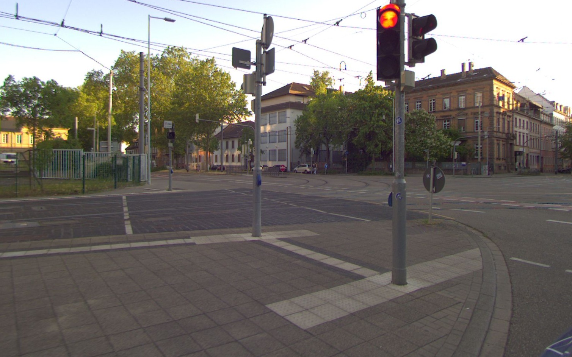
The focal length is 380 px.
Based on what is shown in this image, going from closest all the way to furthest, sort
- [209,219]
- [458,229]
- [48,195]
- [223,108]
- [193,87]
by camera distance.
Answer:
[458,229] < [209,219] < [48,195] < [223,108] < [193,87]

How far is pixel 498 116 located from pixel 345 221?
6578 cm

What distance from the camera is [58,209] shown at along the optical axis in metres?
10.5

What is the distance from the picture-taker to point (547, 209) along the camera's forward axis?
11820 mm

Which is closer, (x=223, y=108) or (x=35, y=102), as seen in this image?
(x=35, y=102)

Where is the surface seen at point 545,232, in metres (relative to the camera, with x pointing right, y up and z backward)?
(5.07, -1.01, -7.88)

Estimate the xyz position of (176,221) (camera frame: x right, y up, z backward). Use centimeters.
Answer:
(-246, -93, -831)

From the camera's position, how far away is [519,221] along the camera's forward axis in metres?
9.24

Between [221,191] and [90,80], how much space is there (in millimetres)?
55417

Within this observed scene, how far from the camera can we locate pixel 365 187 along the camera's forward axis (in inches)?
834

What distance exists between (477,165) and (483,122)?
25.9ft

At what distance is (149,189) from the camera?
1797cm

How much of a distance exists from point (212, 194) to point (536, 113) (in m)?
88.9

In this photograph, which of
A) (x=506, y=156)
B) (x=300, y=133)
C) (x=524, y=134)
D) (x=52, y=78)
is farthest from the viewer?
(x=524, y=134)

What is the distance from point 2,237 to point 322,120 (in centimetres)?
5337

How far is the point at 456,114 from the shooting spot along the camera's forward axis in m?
68.1

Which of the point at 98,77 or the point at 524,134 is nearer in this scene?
the point at 98,77

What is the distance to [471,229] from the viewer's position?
792cm

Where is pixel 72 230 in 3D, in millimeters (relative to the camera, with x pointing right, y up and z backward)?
(-4198, -985, -7139)

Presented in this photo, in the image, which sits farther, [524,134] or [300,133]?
[524,134]

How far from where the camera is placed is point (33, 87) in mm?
14707

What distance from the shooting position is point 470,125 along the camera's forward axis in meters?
66.4

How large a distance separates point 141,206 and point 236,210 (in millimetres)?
3081
